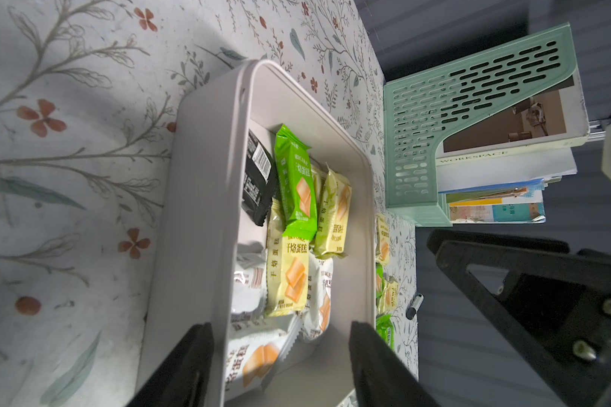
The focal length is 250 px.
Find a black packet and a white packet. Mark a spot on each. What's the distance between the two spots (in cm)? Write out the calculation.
Black packet: at (261, 172), depth: about 19.1 cm
White packet: at (317, 313), depth: about 22.1 cm
Offset across the image: about 12.2 cm
Depth offset = 22.1 - 19.1 = 3.0 cm
Distance = sqrt(offset across the image^2 + depth offset^2) = sqrt(12.2^2 + 3.0^2) = 12.6 cm
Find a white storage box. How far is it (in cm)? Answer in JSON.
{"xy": [194, 305], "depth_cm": 10.9}
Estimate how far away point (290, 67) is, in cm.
25.7
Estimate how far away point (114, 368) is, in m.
0.12
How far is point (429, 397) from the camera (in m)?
0.06
